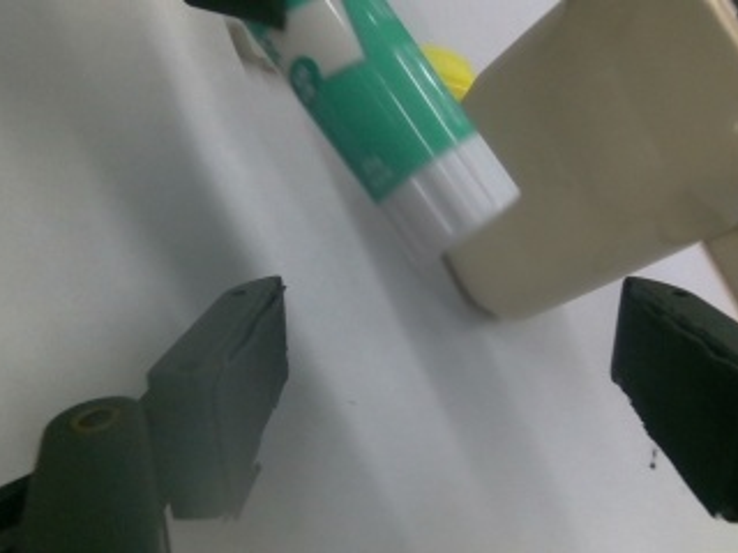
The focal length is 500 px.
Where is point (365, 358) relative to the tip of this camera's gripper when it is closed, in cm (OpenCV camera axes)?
(-1.8, 1.8, 3.7)

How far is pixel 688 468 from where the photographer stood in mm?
75

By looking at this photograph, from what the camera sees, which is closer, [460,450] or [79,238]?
[79,238]

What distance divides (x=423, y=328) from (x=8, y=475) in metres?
0.112

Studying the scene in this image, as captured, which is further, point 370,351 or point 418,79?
point 370,351

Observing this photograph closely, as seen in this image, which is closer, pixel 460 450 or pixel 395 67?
pixel 395 67

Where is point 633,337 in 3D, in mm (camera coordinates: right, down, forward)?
(49, 11, 89)

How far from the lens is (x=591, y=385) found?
0.700 ft

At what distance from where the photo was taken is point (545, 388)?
0.193 m

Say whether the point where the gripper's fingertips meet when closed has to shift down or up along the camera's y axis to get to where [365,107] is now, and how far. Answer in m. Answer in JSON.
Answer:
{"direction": "up", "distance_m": 0.036}

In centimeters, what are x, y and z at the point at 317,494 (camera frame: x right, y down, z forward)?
(-1.2, 5.3, 12.2)

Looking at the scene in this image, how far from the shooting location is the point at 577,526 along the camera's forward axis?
0.171 metres

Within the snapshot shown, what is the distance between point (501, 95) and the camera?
150 millimetres

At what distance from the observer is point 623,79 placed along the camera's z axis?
125 millimetres

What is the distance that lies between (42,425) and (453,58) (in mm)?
216

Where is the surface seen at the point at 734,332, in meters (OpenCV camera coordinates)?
(0.055, 0.009, 0.072)

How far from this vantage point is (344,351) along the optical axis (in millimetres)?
145

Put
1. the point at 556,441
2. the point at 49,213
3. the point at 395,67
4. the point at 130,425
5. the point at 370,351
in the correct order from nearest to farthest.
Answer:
the point at 130,425 → the point at 395,67 → the point at 49,213 → the point at 370,351 → the point at 556,441

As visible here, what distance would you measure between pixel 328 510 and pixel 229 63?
0.138 metres

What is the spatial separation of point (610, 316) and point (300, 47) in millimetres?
222

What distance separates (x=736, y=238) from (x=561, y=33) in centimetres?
143.4

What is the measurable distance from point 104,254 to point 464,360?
11.3 cm

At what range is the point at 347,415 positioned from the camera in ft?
0.448

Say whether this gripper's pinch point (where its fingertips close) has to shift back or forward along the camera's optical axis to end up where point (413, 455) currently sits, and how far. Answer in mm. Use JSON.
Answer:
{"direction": "forward", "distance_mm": 32}

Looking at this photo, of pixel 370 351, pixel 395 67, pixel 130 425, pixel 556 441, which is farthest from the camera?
pixel 556 441

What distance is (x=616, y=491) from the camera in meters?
0.193

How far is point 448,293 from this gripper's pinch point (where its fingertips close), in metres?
0.072
